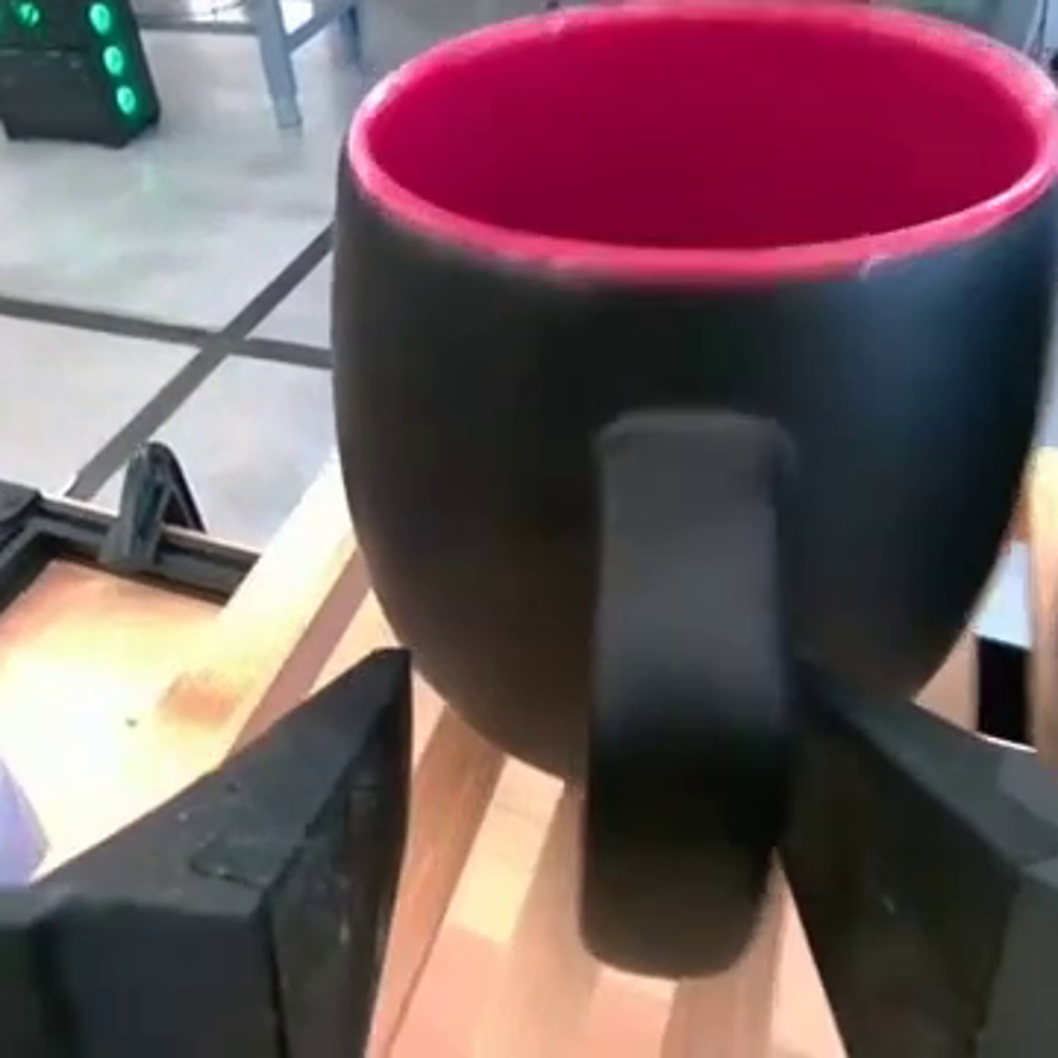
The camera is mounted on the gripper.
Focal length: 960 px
[request] Can you estimate how wide the handle at <692, 700> actually is?
[reply] 17 mm
[request] depth from camera for the red-inside dark mug at <706, 210>
1. 310 mm
2. 443 mm
3. 152 mm
4. 217 mm
[reply] 3
[request] how big is the handle at <692, 700> lengthwise
1. 117 mm
2. 56 mm
[reply] 2
[request] Give me the depth of the handle at <692, 700>.
1. 81 mm
2. 45 mm
[reply] 1
